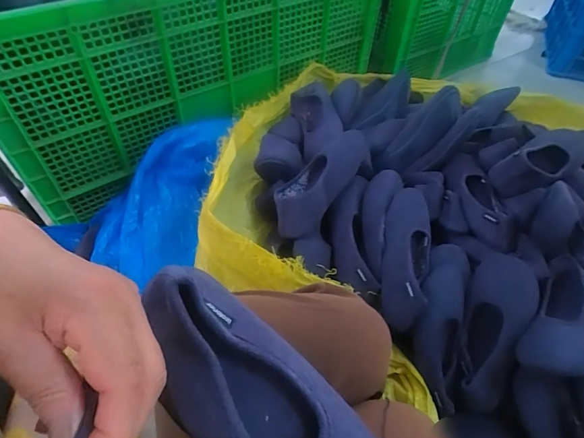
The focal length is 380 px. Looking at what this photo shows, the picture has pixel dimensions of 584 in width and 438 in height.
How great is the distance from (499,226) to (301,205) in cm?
38.6

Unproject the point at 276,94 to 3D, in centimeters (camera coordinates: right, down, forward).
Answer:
(-3.8, -30.0, 91.0)

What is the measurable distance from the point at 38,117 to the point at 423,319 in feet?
2.629

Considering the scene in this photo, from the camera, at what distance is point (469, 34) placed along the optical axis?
1.587m

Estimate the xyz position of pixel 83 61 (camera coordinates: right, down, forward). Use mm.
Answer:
(-394, -298, 718)

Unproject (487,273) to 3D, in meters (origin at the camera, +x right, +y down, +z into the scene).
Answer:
(0.342, 0.095, 0.665)

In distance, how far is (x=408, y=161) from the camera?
2.803ft

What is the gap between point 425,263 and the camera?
0.694m

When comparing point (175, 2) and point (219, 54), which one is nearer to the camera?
point (175, 2)

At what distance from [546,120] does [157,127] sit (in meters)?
1.064

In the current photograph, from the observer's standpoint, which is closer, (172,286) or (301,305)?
(172,286)

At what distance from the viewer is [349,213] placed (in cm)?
71.2

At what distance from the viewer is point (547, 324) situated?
57.9cm

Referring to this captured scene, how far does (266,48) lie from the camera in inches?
37.90

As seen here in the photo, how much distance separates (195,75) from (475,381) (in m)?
0.832

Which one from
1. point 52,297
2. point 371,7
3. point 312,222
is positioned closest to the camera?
point 52,297

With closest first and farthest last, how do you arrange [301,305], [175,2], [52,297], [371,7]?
1. [52,297]
2. [301,305]
3. [175,2]
4. [371,7]

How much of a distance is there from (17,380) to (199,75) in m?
0.828

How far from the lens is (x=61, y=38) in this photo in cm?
67.1

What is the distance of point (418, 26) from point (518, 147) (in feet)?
2.581

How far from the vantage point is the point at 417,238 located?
2.324ft

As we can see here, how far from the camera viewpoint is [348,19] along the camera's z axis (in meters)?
1.058

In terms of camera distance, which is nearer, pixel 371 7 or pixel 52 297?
pixel 52 297
